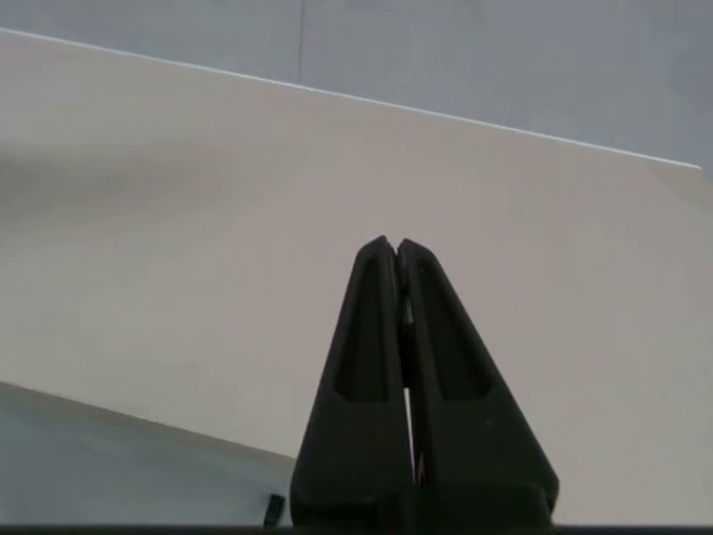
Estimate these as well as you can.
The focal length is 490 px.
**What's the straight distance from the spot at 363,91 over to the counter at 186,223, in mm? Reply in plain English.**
Straight-line distance, the spot at 363,91 to the counter at 186,223: 427 mm.

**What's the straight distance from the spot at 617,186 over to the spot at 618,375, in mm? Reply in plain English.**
Straight-line distance, the spot at 617,186 to the spot at 618,375: 260 mm.

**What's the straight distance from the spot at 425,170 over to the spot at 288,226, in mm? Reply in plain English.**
Straight-line distance, the spot at 425,170 to the spot at 288,226: 170 mm.

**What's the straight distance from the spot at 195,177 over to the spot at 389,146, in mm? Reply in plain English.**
Straight-line distance, the spot at 195,177 to the spot at 389,146: 210 mm.

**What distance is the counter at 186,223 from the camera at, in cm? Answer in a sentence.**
The range from the camera to the counter at 186,223 is 42.1 cm.

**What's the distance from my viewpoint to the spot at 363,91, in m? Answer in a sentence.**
The spot at 363,91 lies at roughly 0.744 m from the camera.

